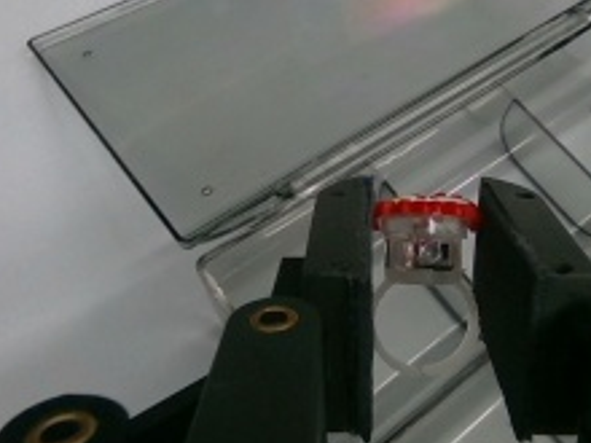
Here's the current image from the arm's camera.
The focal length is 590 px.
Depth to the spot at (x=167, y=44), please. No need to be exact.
approximately 22 centimeters

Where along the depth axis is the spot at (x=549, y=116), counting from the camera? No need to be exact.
approximately 22 centimeters

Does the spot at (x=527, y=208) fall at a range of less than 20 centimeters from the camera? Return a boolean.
true

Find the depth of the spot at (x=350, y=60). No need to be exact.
approximately 20 centimeters

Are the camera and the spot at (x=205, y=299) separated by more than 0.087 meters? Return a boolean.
true

